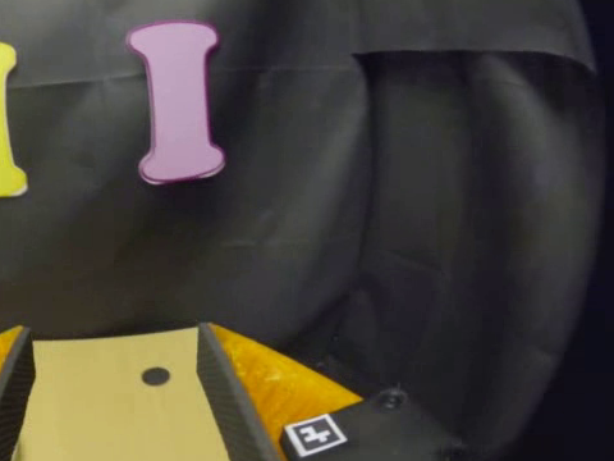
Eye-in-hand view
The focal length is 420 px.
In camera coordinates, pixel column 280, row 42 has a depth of 0.775 m.
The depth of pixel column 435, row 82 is 0.774 m.
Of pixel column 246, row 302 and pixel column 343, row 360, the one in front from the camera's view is pixel column 246, row 302.
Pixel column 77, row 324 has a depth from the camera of 0.763 m.
